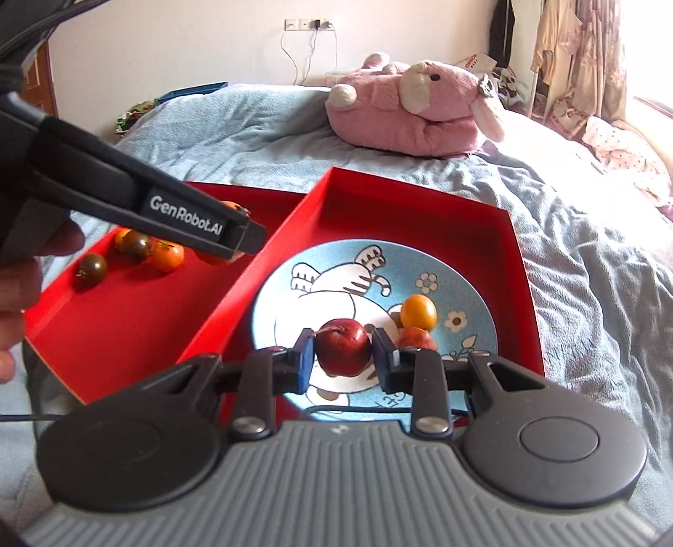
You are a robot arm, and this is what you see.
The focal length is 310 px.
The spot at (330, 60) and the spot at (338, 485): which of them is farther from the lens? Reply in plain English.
I'd go with the spot at (330, 60).
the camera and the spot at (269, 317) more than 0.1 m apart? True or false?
True
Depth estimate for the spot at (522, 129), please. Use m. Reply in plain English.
It's roughly 1.05 m from the lens.
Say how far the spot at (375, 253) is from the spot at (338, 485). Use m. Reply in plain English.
I get 0.30 m.
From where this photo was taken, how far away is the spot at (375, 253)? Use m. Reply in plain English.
I'd say 0.33 m.
